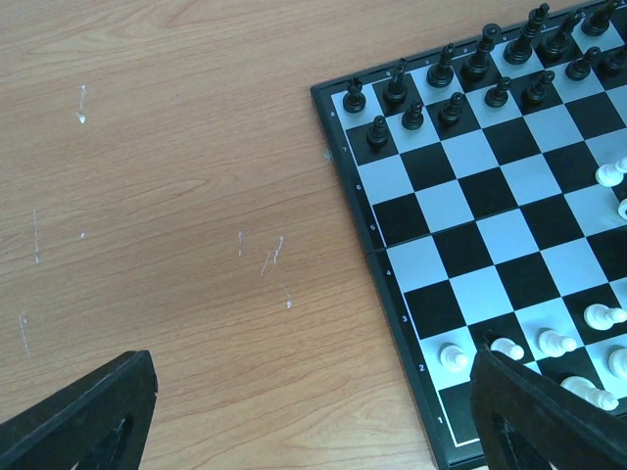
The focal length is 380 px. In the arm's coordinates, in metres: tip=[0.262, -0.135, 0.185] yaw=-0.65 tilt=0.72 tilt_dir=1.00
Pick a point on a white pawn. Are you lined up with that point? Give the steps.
White pawn: pixel (600, 317)
Spot straight below the gripper: (331, 359)
Error right in the image ≈ 0.165 m
Error up in the image ≈ 0.025 m
Image right, in the arm's axes = (cos(yaw), sin(yaw)) = (cos(-0.65), sin(-0.65)) = (0.796, -0.605)
Image up, in the arm's axes = (-sin(yaw), cos(yaw)) = (0.605, 0.796)
Move = error right × image right + error up × image up = 0.165 × (0.796, -0.605) + 0.025 × (0.605, 0.796) = (0.146, -0.080) m
Goal = tip + move = (0.262, -0.135) + (0.146, -0.080) = (0.408, -0.215) m
Length of the move = √(0.146² + (-0.080)²) = 0.166 m
Lined up (within 0.02 m)? 0.166 ≥ 0.02, so no
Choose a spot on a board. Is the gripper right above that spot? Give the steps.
Board: pixel (493, 235)
Spot straight below the gripper: (331, 359)
Error right in the image ≈ 0.111 m
Error up in the image ≈ 0.081 m
Image right, in the arm's axes = (cos(yaw), sin(yaw)) = (cos(-0.65), sin(-0.65)) = (0.796, -0.605)
Image up, in the arm's axes = (-sin(yaw), cos(yaw)) = (0.605, 0.796)
Move = error right × image right + error up × image up = 0.111 × (0.796, -0.605) + 0.081 × (0.605, 0.796) = (0.137, -0.003) m
Goal = tip + move = (0.262, -0.135) + (0.137, -0.003) = (0.399, -0.138) m
Length of the move = √(0.137² + (-0.003)²) = 0.137 m
Lined up (within 0.02 m)? 0.137 ≥ 0.02, so no
